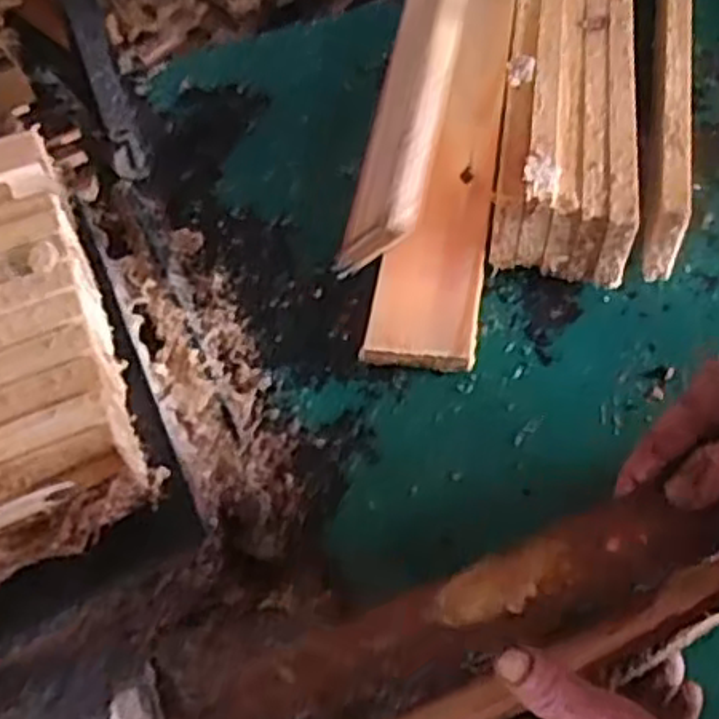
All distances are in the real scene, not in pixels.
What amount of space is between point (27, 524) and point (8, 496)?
0.026 m

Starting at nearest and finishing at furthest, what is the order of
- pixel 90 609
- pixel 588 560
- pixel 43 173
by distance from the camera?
1. pixel 588 560
2. pixel 90 609
3. pixel 43 173

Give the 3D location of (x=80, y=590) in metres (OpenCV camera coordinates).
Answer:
(-0.146, 0.119, 0.532)

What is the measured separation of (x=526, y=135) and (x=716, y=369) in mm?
235

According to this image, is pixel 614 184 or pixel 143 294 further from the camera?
pixel 143 294

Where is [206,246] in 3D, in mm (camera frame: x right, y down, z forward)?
(-111, -85, 680)

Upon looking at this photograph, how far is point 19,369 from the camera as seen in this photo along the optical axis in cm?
51.9

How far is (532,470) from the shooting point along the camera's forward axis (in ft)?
1.910

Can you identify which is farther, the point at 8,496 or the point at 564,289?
the point at 564,289

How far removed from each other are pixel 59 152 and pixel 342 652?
1.417 m

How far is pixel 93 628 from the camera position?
0.547 metres

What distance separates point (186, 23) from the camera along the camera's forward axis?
1.571 metres

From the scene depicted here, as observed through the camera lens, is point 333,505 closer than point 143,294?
Yes

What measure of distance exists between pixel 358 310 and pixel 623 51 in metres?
0.285

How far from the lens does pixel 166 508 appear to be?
552 millimetres

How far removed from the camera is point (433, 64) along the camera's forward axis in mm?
577

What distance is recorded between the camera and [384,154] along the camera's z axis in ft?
1.857

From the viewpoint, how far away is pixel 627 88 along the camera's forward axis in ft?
2.114

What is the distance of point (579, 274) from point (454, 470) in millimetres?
164

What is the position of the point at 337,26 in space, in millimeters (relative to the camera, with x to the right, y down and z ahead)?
(-21, -301, 788)

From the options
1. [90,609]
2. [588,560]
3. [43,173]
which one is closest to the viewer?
[588,560]

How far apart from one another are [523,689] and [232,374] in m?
0.284

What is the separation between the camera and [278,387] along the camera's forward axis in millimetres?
617
